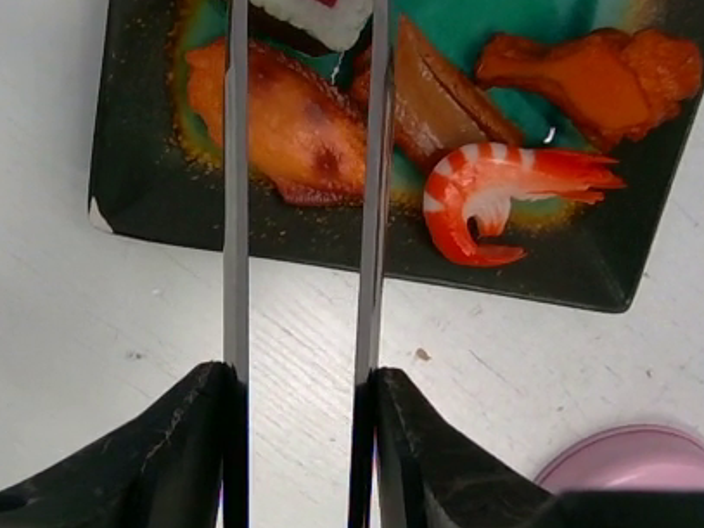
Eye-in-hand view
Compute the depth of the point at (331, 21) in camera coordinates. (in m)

0.221 m

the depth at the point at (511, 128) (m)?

0.248 m

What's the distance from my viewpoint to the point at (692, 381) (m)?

0.314 m

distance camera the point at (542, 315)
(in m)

0.294 m

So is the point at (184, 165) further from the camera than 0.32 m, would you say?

no

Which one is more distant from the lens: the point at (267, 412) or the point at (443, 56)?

the point at (267, 412)

